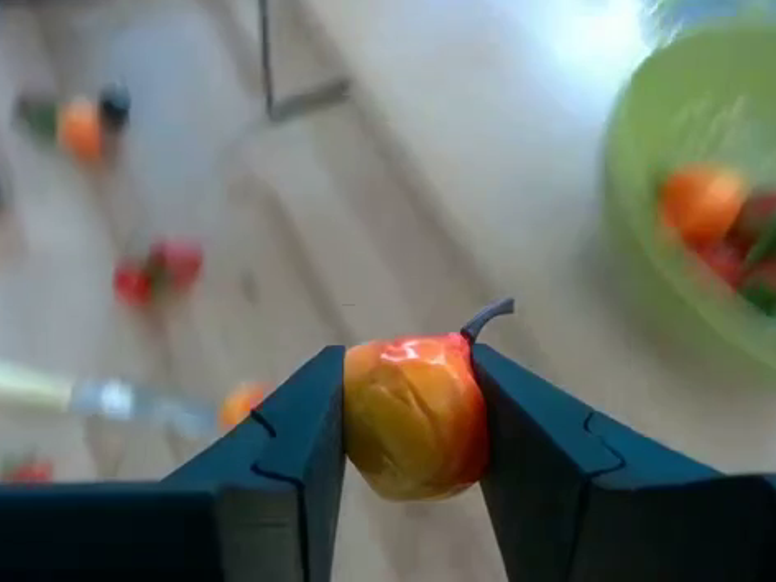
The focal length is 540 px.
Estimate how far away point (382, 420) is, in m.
0.088
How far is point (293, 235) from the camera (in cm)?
39.7
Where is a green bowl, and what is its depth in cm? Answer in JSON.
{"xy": [755, 188], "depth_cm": 23.0}
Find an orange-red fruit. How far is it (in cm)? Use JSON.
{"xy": [410, 416], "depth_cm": 8.6}
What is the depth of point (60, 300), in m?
0.360
